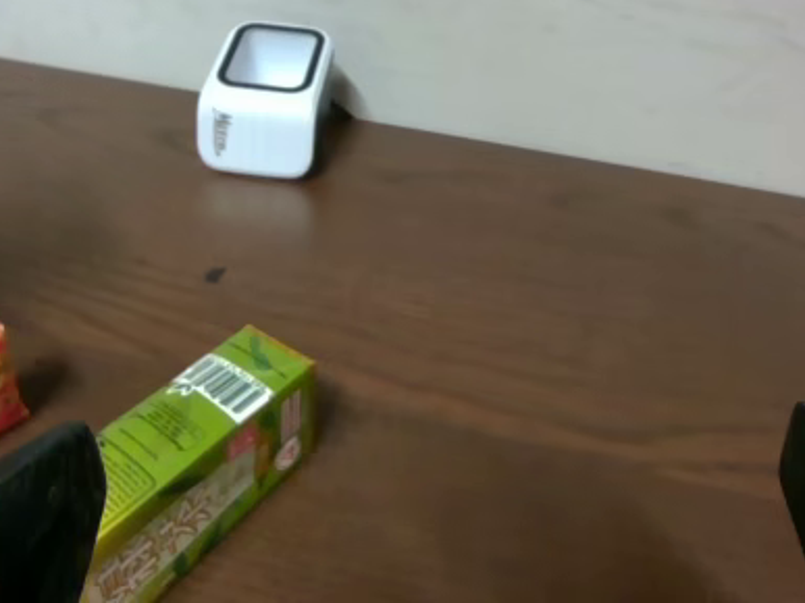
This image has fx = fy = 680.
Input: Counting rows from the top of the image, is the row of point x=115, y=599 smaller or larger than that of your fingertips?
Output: larger
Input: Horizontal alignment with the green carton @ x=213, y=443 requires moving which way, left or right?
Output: left
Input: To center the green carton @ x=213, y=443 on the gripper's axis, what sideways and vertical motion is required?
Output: left: 7.2 cm; down: 8.7 cm
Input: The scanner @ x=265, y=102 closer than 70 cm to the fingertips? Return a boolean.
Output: true
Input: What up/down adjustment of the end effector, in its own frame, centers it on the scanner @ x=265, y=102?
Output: down: 4.7 cm
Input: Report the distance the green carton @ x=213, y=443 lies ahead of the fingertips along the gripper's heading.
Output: approx. 10.0 cm
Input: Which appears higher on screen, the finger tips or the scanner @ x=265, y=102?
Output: the scanner @ x=265, y=102
